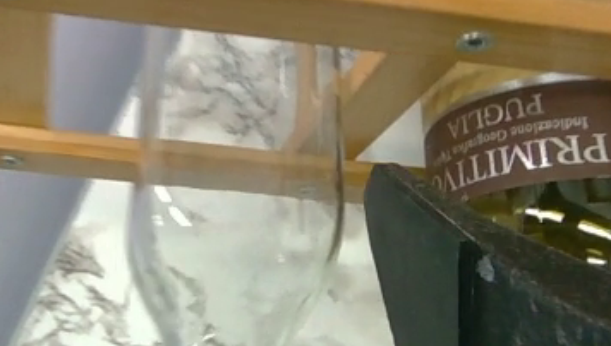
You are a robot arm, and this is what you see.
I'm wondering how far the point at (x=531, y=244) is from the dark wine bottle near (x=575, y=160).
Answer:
9.3 centimetres
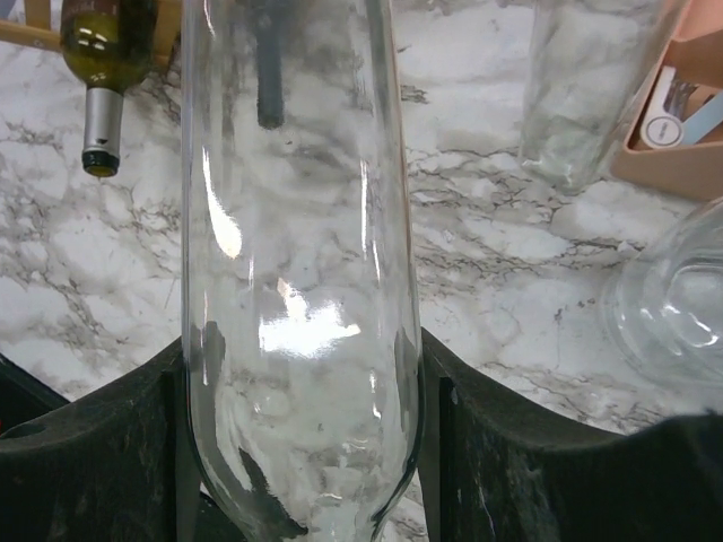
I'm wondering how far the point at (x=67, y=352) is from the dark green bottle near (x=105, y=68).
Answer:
27.1 centimetres
